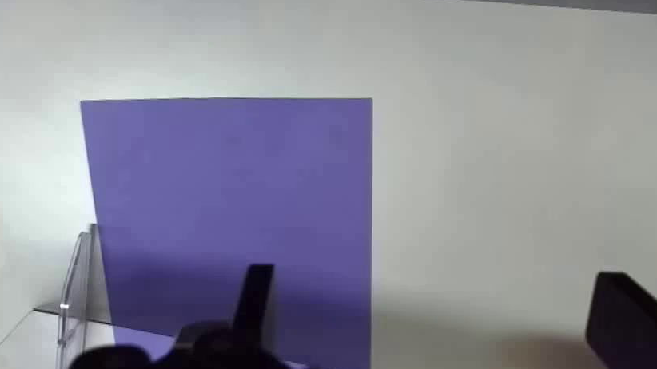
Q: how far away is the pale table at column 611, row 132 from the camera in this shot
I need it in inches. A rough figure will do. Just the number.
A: 21
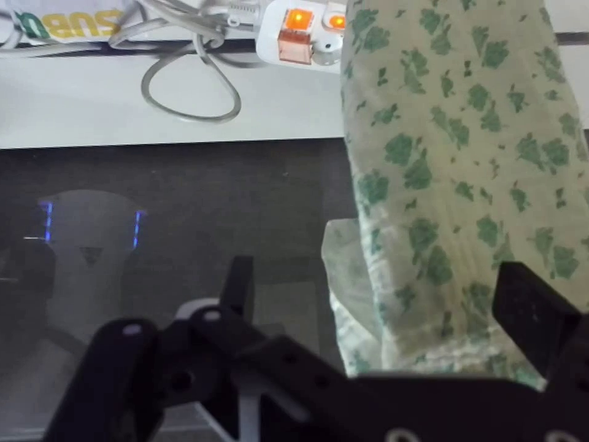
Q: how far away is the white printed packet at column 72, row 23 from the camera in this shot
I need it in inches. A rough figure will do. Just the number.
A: 18
